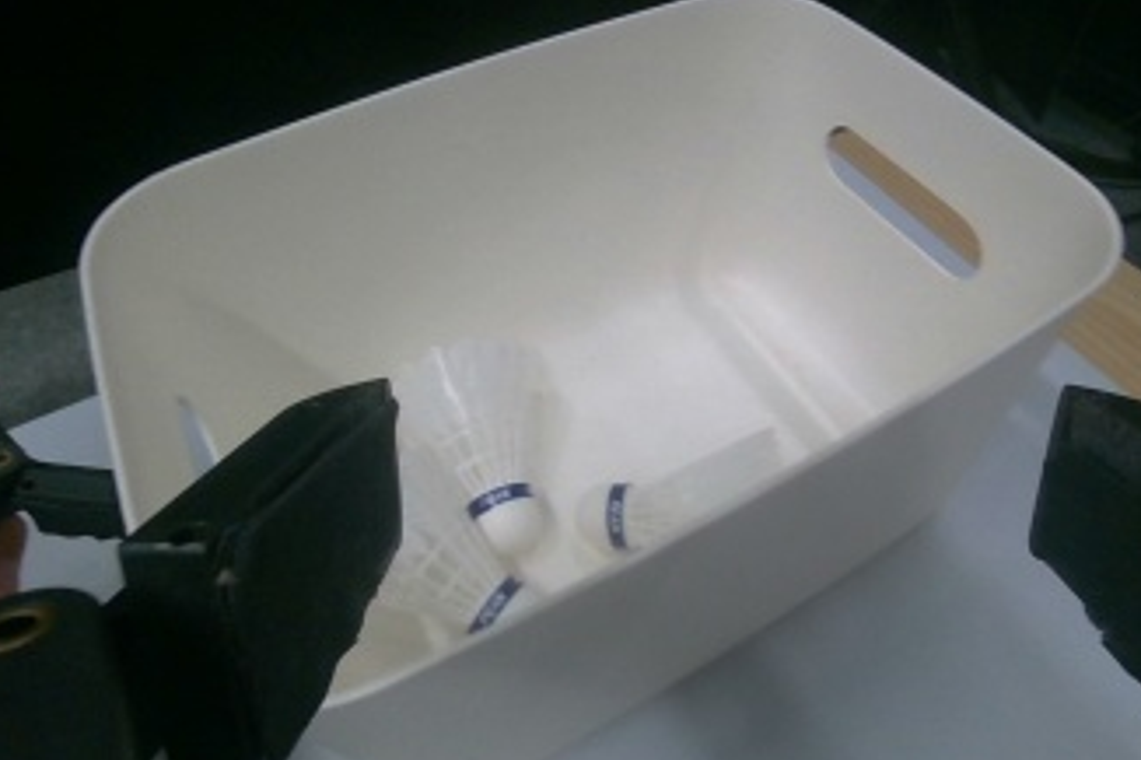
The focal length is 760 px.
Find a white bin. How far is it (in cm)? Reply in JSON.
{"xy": [586, 197], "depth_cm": 32.8}
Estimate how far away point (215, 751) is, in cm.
6.4
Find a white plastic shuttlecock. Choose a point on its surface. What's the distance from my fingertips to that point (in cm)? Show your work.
Where the fingertips would meet: at (699, 425), depth ≈ 11.2 cm
White plastic shuttlecock: at (631, 513), depth ≈ 28.6 cm
Ahead = object depth − fingertip depth = 28.6 − 11.2 = 17.4 cm
Right of the fingertips ≈ -1.2 cm
Down from the fingertips ≈ 4.3 cm
Straight-line distance = √(ahead² + right² + down²) = √(17.4² + (-1.2)² + 4.3²) = 18.0 cm
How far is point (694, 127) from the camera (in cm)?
33.0
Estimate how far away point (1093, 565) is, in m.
0.081
